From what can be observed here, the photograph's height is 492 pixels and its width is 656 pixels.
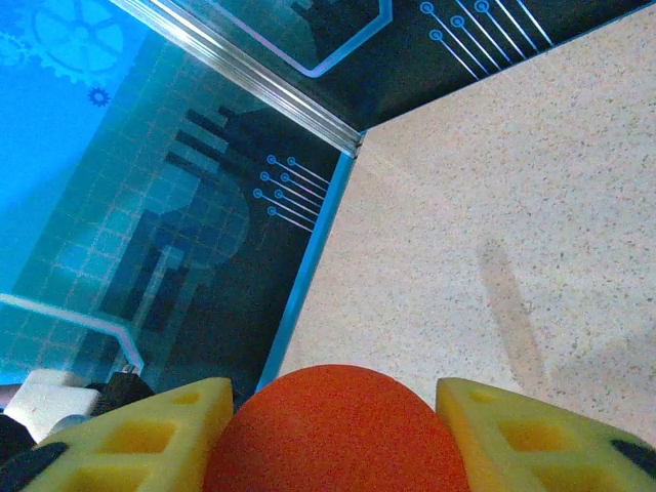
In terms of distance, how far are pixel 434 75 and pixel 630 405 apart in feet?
1.667

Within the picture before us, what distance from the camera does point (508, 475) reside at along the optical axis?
0.187 feet

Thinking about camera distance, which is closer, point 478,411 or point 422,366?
point 478,411

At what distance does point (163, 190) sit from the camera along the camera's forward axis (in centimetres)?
67.0

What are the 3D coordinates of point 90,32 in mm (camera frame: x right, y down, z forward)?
(-374, -341, 622)

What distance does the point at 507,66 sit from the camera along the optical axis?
54.6cm

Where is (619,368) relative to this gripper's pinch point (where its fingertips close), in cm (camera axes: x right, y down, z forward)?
(21.2, 5.2, 19.9)

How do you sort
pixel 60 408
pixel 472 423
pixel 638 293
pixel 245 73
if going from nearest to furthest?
pixel 472 423, pixel 60 408, pixel 638 293, pixel 245 73

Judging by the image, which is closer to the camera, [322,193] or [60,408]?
[60,408]

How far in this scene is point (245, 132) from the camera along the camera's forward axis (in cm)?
75.1

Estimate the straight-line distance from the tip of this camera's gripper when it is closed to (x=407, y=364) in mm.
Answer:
389

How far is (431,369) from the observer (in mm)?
429

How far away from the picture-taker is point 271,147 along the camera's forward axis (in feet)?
2.549

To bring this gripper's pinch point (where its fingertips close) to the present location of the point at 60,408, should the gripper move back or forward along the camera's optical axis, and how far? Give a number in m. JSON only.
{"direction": "forward", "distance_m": 0.029}

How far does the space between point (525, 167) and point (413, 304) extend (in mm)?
200

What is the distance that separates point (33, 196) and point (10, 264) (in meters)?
0.102

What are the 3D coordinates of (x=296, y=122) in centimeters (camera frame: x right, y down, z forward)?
(-6.6, -25.6, 80.6)

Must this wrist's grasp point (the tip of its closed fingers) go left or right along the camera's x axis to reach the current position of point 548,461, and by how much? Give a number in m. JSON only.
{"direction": "right", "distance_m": 0.030}

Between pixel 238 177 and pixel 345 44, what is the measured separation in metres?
0.295

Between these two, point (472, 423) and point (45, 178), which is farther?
point (45, 178)

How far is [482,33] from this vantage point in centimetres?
51.4

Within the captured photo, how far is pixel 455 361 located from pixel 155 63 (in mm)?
656

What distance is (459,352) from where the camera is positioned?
40.9cm

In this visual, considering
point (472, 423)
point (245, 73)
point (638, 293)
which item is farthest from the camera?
point (245, 73)

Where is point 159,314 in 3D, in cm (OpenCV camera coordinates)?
(-28.1, 10.6, 66.1)

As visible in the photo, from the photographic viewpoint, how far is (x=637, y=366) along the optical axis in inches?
11.16

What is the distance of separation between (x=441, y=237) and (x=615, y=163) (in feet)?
0.642
